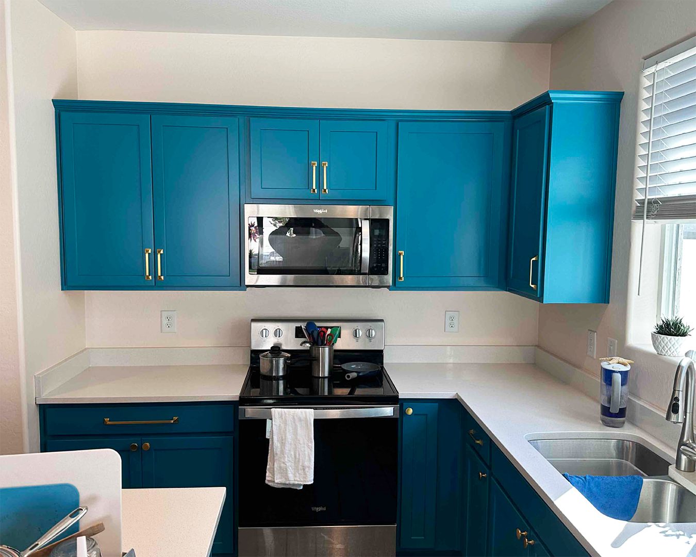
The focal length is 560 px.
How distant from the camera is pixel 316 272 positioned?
2.65 m

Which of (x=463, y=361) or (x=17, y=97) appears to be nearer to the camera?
(x=17, y=97)

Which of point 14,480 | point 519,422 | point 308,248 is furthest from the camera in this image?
point 308,248

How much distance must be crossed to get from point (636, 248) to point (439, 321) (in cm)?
116

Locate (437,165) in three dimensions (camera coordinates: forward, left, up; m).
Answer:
(2.72, -0.44, 0.55)

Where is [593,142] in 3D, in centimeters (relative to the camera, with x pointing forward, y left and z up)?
(230, -102, 56)

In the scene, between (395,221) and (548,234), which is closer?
(548,234)

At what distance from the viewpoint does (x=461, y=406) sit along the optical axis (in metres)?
2.52

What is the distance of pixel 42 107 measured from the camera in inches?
96.2

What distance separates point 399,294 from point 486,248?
1.81 feet

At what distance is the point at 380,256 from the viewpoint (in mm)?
2666

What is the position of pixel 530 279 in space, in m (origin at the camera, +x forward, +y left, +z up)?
(2.43, -0.80, -0.01)

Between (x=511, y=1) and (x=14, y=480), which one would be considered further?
(x=511, y=1)

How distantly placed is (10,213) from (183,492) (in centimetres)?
140

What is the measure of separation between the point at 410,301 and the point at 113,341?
1613 mm

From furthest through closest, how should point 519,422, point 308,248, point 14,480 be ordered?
point 308,248 → point 519,422 → point 14,480

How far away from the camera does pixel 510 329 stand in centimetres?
312

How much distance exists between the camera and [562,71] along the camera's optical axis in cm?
284

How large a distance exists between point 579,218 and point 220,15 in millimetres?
1861

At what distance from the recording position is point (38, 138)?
2406 millimetres

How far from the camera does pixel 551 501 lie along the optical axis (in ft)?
4.97

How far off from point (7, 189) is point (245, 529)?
1.74 meters

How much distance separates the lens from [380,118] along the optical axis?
2.67 m
